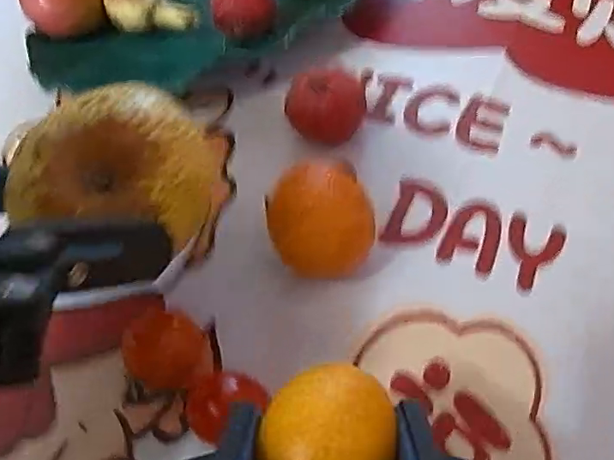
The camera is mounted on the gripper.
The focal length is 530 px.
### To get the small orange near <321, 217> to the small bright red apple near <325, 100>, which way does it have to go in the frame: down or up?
Up

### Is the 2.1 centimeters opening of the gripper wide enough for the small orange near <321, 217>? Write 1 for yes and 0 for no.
0

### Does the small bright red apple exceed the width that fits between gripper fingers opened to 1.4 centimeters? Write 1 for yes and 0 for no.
1

